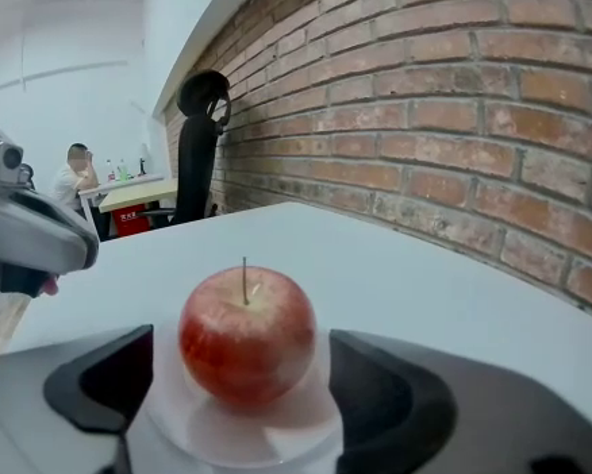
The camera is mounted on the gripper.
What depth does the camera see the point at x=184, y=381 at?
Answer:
0.124 m.
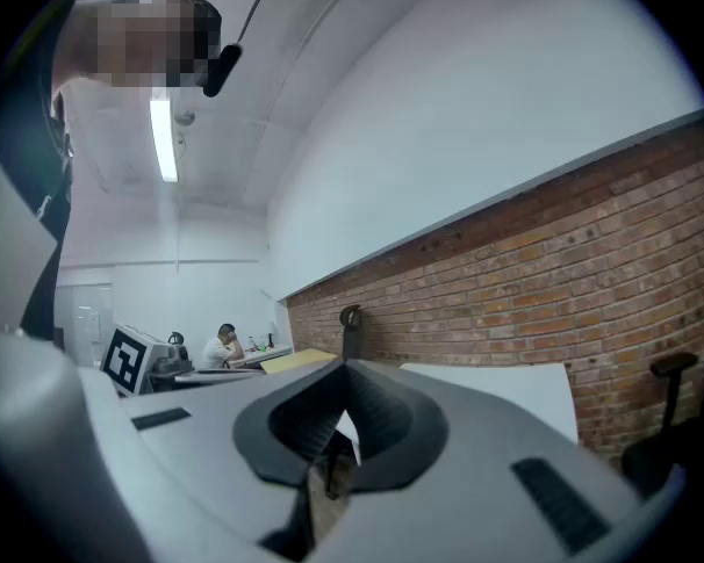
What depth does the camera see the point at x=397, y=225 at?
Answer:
0.839 m.
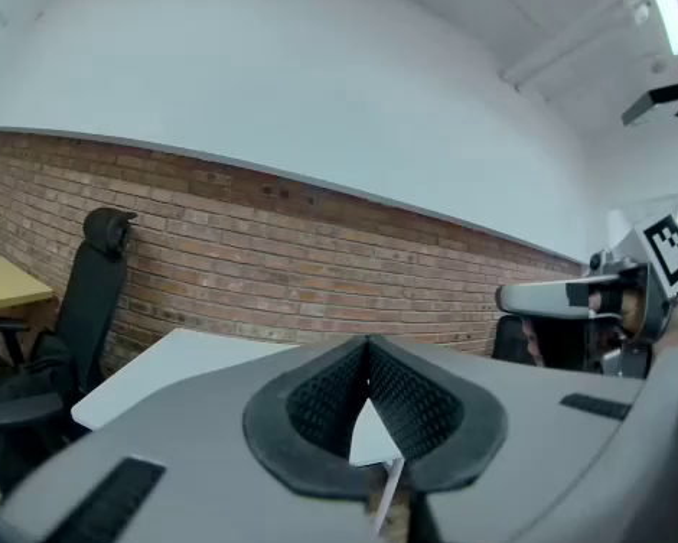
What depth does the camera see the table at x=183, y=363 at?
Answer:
0.595 m.
